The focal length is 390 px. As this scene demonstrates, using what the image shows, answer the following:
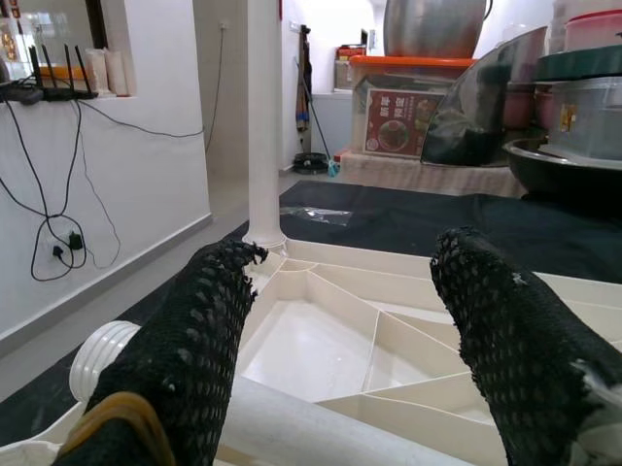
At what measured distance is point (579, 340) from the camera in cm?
6.0

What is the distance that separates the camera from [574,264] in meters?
0.497

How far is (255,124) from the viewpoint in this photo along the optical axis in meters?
0.391

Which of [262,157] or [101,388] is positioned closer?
[101,388]

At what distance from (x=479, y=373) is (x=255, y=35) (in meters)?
0.361

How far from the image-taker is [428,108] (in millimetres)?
1043

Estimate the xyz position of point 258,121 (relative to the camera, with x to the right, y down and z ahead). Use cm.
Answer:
(-5.5, -10.8, 38.9)

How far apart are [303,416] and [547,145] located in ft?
2.869

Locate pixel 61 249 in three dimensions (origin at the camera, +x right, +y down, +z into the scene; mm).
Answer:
(-915, 65, 1425)

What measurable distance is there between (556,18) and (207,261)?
1.451 meters

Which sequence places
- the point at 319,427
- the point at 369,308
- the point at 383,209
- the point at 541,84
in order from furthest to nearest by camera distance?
the point at 541,84, the point at 383,209, the point at 369,308, the point at 319,427

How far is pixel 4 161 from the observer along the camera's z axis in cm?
119.8

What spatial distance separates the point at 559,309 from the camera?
0.217 feet

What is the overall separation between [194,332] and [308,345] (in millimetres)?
282

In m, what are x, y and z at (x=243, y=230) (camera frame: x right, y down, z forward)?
(-0.100, 0.000, 0.563)

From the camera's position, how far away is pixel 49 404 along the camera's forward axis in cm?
27.0

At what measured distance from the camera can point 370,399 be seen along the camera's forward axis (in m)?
0.216

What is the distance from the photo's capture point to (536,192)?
2.588 feet

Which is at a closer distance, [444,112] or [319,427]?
[319,427]

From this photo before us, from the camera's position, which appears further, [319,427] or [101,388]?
[319,427]

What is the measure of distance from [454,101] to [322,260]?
77.3 centimetres

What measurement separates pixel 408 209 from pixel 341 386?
44.2cm

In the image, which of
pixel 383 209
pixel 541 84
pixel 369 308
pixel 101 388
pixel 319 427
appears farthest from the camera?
pixel 541 84
